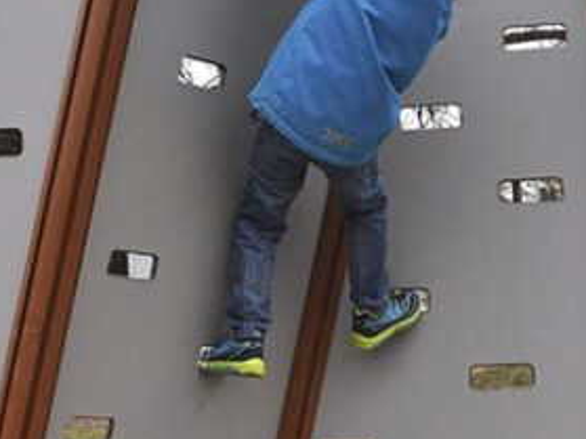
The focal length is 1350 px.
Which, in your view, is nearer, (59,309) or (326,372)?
(59,309)

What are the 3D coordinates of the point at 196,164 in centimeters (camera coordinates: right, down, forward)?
(-20, -11, 280)

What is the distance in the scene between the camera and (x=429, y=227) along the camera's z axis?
3126mm

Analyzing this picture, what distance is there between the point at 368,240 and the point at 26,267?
821 millimetres

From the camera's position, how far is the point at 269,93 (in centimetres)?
274

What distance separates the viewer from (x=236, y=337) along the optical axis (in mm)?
2862

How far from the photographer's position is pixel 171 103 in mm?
2714

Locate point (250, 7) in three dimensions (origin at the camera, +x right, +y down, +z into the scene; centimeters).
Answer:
(-9, -45, 286)

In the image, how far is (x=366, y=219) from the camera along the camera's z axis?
300 centimetres

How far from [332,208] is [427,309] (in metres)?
0.32

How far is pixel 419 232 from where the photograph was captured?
3132mm

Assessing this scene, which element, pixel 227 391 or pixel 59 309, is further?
pixel 227 391

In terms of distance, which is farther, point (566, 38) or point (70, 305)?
point (566, 38)

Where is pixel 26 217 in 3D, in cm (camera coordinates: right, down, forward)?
(-51, 0, 263)

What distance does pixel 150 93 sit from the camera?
104 inches

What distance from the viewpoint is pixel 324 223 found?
10.3ft

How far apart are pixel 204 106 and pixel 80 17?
0.36 metres

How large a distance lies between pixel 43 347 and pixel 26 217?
0.97 ft

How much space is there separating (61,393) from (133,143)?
50 centimetres

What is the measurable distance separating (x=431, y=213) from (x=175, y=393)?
2.42 feet

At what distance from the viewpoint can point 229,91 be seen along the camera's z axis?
9.35 feet
